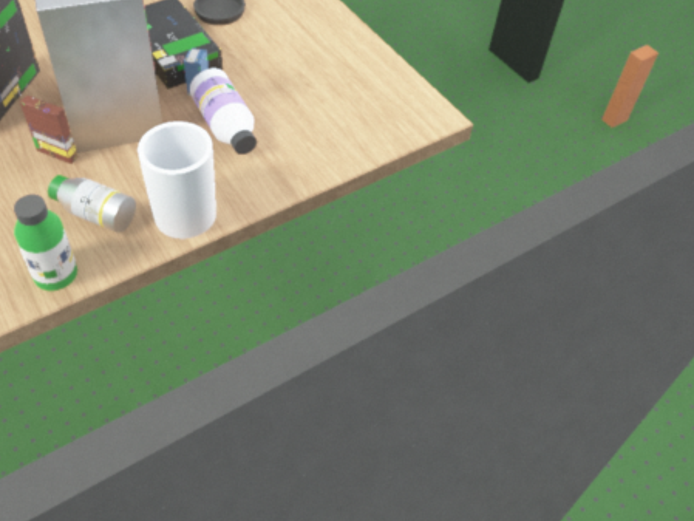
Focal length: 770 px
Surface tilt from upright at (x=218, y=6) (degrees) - 89°
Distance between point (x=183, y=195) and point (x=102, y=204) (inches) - 4.0 in
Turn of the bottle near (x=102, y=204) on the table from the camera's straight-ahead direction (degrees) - 71°
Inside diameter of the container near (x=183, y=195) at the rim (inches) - 2.7 in
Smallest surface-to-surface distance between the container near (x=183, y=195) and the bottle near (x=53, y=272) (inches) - 3.8 in
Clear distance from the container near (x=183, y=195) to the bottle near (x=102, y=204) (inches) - 0.7 in
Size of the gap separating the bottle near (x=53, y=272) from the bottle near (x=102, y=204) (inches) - 1.7 in
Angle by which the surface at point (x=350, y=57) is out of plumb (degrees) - 90°
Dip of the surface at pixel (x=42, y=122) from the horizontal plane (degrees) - 90°
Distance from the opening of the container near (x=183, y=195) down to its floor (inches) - 4.0 in
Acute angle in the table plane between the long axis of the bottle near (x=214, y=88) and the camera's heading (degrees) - 33°
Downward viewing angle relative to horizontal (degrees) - 53°
